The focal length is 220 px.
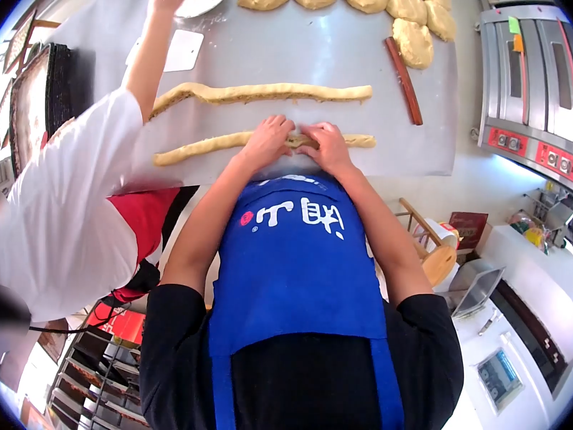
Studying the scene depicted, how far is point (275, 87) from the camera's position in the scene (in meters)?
0.475

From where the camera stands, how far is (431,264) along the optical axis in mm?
937

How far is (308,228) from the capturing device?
0.351m

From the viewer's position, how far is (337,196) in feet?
1.542

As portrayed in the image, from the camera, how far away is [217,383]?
6.56 inches

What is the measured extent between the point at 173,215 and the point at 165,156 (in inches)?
13.63

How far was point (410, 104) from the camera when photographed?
0.509 meters

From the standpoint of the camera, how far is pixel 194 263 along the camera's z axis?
0.360 metres

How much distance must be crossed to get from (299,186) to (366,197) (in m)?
0.149

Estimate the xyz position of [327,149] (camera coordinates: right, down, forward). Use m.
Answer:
(0.090, -0.145, 0.469)

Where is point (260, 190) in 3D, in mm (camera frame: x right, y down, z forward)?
(-57, -53, 484)

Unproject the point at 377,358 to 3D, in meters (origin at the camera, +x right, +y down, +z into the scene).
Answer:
(0.094, 0.150, 0.180)

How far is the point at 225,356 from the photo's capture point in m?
0.190

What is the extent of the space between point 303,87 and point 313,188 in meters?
0.261

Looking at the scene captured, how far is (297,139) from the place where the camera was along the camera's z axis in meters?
0.530

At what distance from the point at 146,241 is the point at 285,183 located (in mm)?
398
